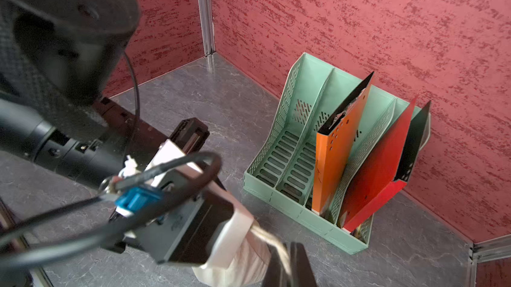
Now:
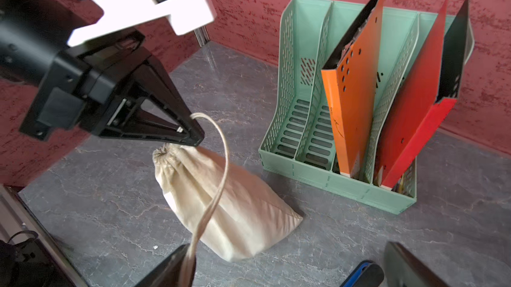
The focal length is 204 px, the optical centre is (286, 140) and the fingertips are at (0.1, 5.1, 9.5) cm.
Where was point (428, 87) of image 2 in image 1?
[391, 164]
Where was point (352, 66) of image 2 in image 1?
[339, 133]
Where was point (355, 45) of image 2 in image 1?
[345, 117]
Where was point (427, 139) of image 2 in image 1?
[383, 203]
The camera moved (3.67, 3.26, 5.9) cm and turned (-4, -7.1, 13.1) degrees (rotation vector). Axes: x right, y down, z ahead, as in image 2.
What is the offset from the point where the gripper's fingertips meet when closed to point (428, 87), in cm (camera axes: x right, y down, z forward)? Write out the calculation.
Match in image 1: (391, 164)
Lens distortion: small, but non-square pixels can throw off triangulation
Estimated depth: about 24.9 cm
Right of the camera: about 17.5 cm
Down from the camera: about -6.1 cm
Offset = (right, down, depth) - fingertips = (17.5, -6.1, 24.9) - (0.1, 5.1, 9.5) = (17.4, -11.2, 15.4) cm
Would the fingertips close on that exact spot? no
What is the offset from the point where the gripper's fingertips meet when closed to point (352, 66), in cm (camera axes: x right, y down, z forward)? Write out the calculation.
Match in image 1: (339, 133)
Lens distortion: small, but non-square pixels can throw off triangulation
Estimated depth: about 27.8 cm
Right of the camera: about 9.0 cm
Down from the camera: about -9.4 cm
Offset = (right, down, depth) - fingertips = (9.0, -9.4, 27.8) - (0.1, 5.1, 9.5) = (8.9, -14.5, 18.3) cm
Would the fingertips close on that exact spot? no
